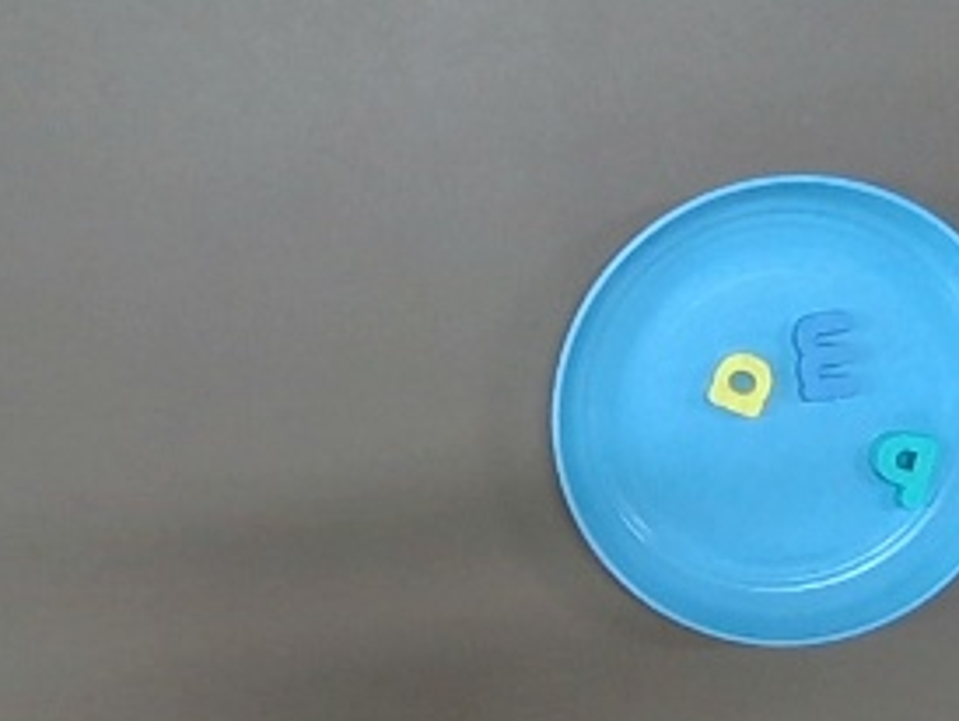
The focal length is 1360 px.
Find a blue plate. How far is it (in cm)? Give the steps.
Position in the image: (796, 379)
Endpoints: (792, 176), (792, 642)
Span in pixels = 642 − 176 = 466 px
Real span ≈ 19.6 cm
Distance from the camera = focal length × real span / span in pixels = 1360 × 19.6 / 466 = 57.2 cm
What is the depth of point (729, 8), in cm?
55.5
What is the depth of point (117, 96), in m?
0.562
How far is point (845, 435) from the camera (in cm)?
57.5
